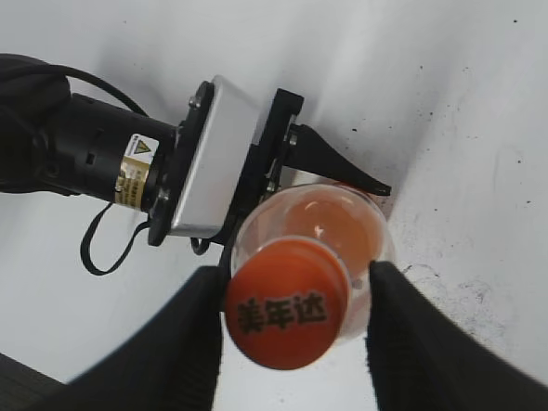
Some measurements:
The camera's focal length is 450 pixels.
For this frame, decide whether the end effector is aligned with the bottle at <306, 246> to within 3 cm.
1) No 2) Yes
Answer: 2) Yes
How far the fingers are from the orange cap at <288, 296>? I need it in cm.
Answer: 1.1 cm
